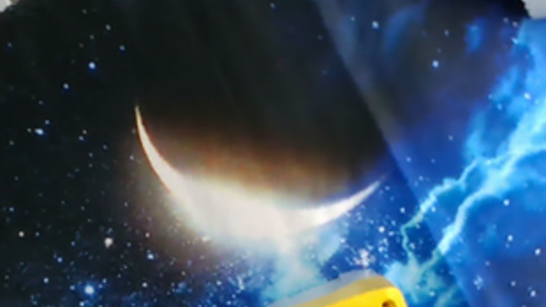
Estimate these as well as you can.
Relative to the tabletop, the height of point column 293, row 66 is 0 cm.
